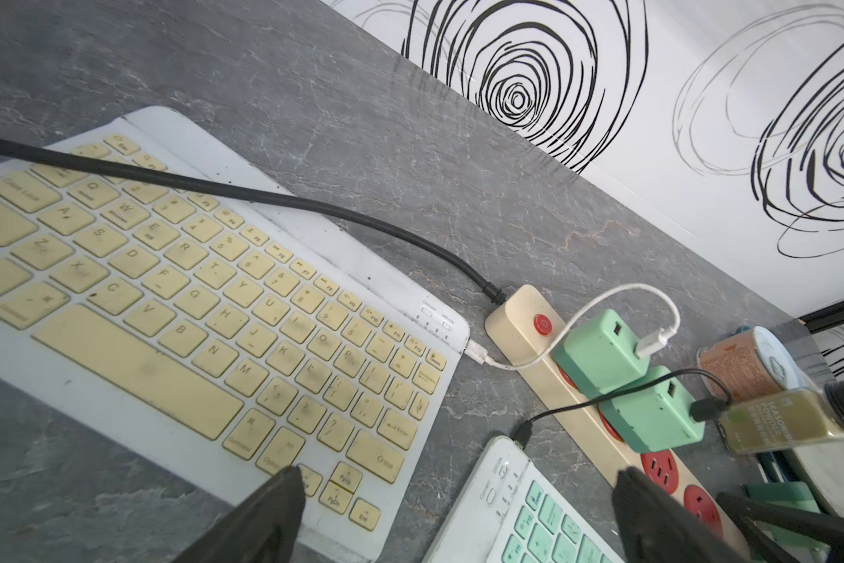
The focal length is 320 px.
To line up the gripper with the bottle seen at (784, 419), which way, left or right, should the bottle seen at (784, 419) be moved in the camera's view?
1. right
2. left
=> 2. left
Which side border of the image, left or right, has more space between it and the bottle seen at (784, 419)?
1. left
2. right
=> 1. left
